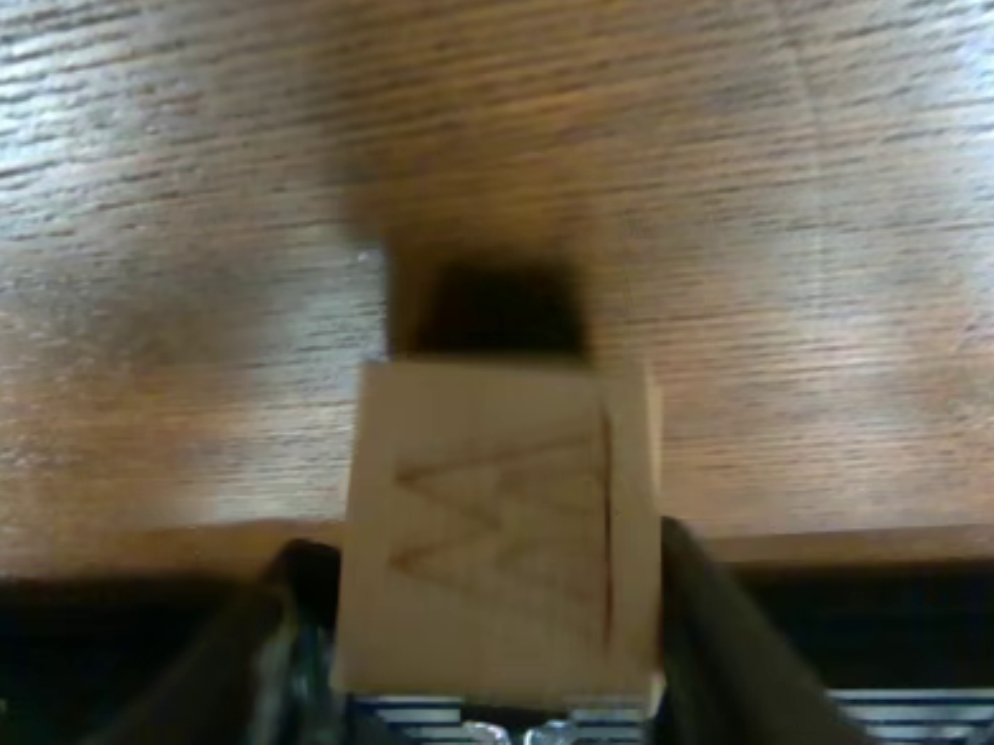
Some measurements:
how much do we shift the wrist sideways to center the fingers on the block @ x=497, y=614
0.5 centimetres right
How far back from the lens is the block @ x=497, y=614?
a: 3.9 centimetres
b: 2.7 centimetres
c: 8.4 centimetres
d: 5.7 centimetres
c: 8.4 centimetres
